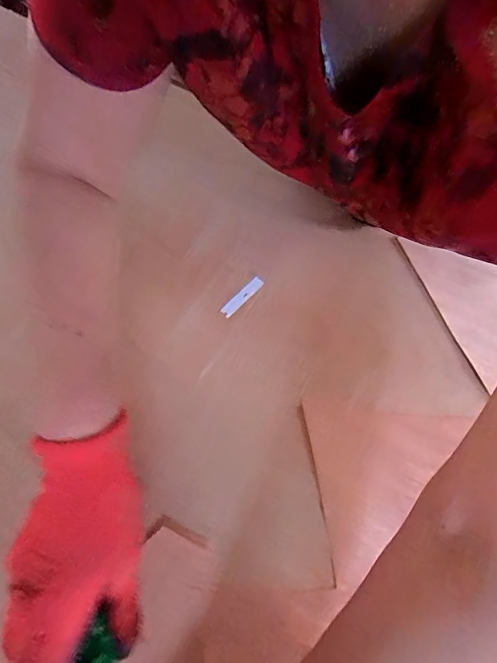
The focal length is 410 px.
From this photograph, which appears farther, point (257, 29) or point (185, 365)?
point (185, 365)

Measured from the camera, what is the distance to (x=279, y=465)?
14.43 inches

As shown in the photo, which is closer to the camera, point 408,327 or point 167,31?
point 167,31

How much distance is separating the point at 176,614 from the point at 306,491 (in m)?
0.14

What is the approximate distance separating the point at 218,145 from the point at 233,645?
21.43 inches

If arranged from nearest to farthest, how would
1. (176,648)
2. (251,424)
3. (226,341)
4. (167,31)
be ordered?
1. (167,31)
2. (176,648)
3. (251,424)
4. (226,341)

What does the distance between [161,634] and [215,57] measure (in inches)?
15.84

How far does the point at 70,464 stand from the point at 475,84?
0.988ft

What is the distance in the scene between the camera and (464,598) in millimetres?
207

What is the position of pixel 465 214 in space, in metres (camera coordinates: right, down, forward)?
(0.119, -0.064, 0.222)

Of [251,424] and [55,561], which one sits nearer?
[55,561]

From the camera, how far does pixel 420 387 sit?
40.3 cm

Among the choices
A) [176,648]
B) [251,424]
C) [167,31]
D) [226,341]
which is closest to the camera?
[167,31]

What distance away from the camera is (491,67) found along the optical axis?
163 millimetres

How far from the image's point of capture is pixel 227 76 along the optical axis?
0.26 m

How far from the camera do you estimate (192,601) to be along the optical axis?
320 mm

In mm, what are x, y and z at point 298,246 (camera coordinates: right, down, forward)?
(61, -104, 496)

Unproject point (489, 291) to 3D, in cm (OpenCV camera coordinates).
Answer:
(27.7, -4.6, 46.6)

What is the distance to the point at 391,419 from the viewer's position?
38.7 centimetres

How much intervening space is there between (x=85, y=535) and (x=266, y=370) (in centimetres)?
21.8

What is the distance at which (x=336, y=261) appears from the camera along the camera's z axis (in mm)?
488

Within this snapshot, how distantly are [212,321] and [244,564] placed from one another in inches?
9.05

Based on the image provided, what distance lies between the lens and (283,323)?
43.8 centimetres
